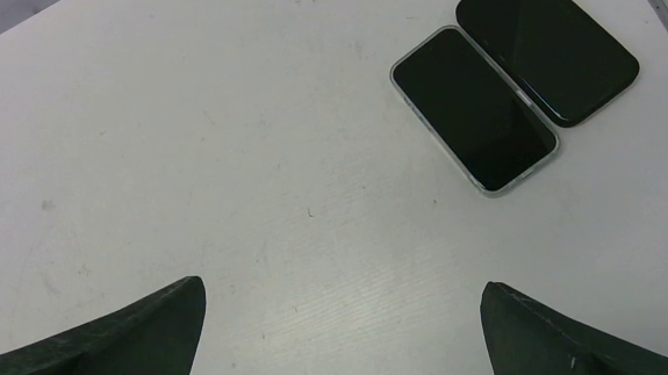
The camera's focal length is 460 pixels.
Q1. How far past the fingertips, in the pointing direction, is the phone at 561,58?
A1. ~10.2 in

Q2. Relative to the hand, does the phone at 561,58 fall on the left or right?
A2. right

